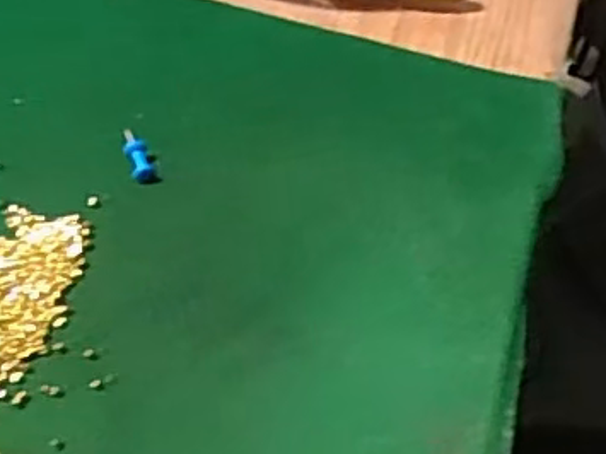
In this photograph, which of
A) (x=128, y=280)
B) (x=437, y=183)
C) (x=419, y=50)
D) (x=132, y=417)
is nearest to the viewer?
(x=132, y=417)

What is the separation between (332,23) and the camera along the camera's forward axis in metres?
0.379

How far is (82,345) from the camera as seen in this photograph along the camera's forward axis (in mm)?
275

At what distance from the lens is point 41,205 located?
0.998 feet

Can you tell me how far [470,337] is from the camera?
0.949ft

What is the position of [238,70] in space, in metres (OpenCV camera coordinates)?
(-0.024, -0.058, 0.357)

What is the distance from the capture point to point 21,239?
0.293 m

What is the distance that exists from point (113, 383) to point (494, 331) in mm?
114

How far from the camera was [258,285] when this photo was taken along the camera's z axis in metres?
0.295

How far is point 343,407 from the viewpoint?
0.270 metres

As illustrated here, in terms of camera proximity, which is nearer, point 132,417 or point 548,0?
point 132,417

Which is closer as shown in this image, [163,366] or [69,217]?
[163,366]

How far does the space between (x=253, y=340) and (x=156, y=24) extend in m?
0.151

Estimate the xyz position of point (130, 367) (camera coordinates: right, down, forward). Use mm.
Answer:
(-50, 40, 272)

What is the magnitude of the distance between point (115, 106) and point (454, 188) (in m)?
0.121

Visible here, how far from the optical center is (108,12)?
37.3 cm

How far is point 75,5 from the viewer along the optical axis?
0.373 metres

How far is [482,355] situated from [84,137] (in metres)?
0.150

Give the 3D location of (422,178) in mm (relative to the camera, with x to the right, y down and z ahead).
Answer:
(40, -16, 329)

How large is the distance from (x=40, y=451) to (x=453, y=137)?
17.7 centimetres

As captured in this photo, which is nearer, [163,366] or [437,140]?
[163,366]

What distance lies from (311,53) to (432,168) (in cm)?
7.0

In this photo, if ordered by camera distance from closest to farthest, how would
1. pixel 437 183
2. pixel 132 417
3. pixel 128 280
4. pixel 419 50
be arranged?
1. pixel 132 417
2. pixel 128 280
3. pixel 437 183
4. pixel 419 50
